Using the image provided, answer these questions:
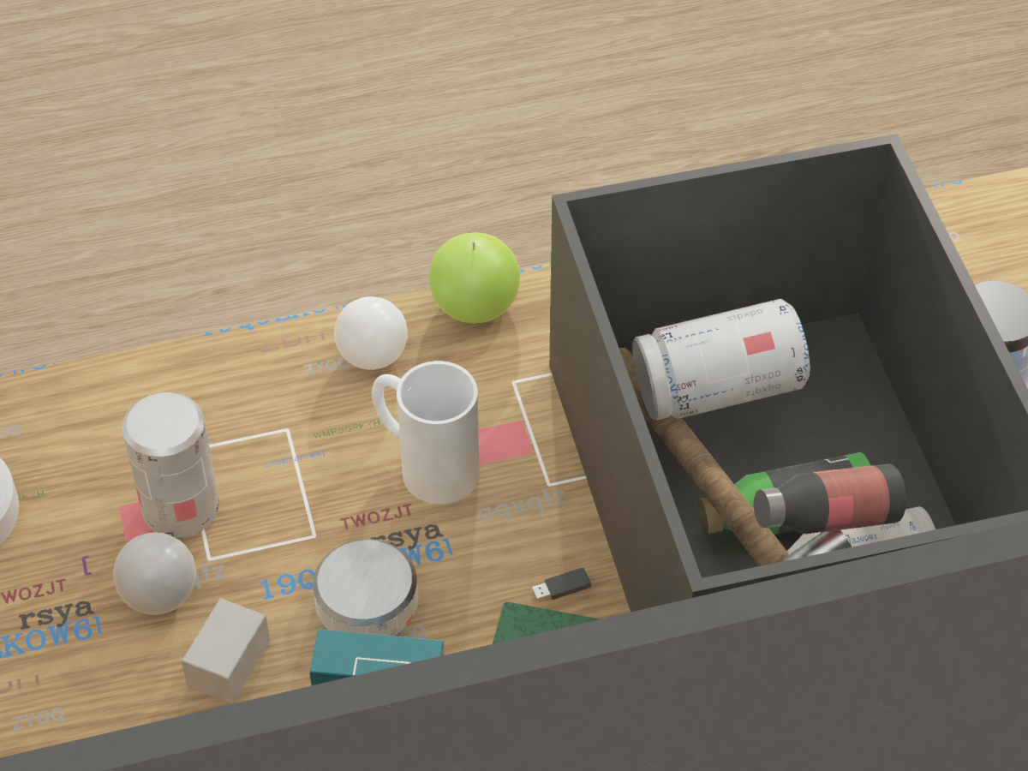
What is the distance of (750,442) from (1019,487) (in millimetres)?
283

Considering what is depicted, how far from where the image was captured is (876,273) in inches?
73.57

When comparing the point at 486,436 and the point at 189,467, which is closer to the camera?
the point at 189,467

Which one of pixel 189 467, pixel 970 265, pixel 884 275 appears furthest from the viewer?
pixel 970 265

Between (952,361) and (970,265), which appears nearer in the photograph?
(952,361)

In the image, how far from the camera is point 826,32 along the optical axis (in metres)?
3.170

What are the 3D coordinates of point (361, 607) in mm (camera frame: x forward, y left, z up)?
(1701, 122, -179)

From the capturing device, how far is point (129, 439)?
1701mm

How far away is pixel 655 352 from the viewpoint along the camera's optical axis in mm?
1744

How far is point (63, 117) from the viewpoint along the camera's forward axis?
10.038 ft

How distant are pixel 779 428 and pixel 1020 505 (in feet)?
0.905

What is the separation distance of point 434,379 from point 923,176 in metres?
1.394

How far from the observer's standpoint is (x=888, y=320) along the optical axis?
1861 millimetres

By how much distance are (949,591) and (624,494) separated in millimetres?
591

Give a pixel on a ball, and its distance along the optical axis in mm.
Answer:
(154,573), 1692 mm

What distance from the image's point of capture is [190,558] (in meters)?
1.718

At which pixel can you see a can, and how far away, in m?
(366,588), 1.712 m

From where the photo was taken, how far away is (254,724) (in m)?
1.028

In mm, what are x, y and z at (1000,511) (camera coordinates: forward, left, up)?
(1683, -387, -101)
